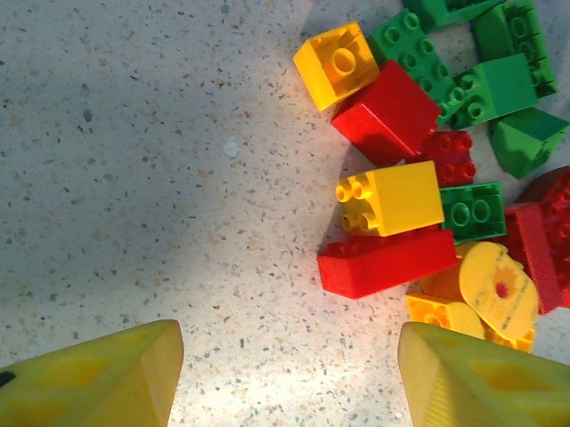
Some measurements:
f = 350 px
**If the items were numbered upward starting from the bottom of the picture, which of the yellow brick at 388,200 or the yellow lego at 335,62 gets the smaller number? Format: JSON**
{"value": "the yellow brick"}

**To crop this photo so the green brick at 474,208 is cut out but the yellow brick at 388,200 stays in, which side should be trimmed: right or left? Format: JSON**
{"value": "right"}

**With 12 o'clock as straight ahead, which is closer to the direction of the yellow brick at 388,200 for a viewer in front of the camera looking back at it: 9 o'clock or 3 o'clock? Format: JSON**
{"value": "9 o'clock"}

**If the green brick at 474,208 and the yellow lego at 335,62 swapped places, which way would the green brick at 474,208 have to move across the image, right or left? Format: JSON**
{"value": "left"}

